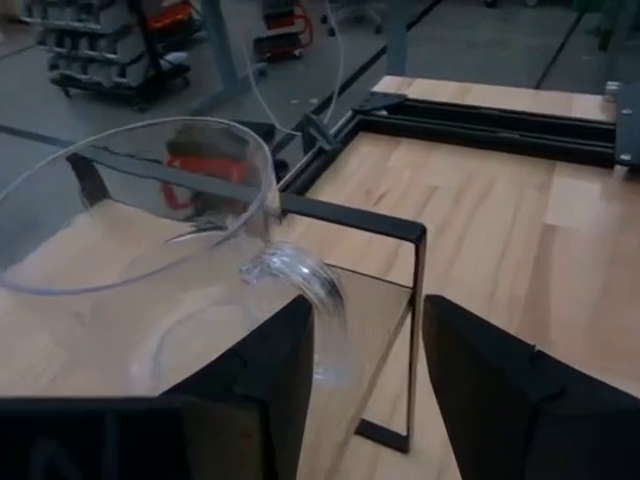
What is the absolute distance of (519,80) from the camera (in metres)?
2.75

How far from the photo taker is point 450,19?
3.87 meters

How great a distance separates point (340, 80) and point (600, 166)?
2670 millimetres

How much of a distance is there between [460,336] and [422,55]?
356.8cm

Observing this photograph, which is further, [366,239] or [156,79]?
[156,79]

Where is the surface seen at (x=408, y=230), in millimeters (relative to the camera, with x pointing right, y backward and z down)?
(33, -158, -4)

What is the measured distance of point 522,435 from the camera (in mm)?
62

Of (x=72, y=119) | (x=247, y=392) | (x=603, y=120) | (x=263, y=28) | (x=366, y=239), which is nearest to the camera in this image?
(x=247, y=392)

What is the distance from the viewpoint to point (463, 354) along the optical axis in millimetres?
80

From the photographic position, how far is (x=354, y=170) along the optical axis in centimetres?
52.0

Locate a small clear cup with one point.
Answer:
(135,235)

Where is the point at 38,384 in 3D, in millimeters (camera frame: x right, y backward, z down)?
(-107, -167, 55)

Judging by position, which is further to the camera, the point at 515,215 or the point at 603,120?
the point at 603,120

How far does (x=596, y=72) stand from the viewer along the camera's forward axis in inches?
105.04

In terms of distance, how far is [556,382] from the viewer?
0.06 metres

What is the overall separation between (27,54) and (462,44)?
4171 millimetres

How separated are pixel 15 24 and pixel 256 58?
318.1cm

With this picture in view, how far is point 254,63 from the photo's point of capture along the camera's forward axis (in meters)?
3.41
